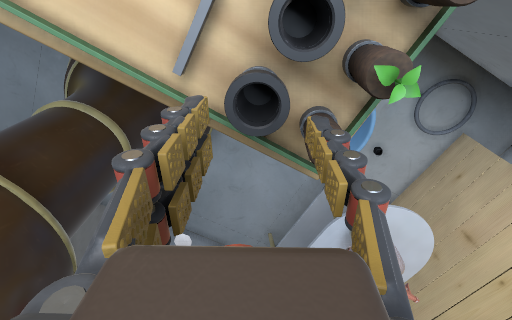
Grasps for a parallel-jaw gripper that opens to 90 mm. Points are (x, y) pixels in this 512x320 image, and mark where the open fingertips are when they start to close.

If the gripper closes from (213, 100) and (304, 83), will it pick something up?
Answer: Yes

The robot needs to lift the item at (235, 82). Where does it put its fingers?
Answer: [[216, 90], [300, 98]]

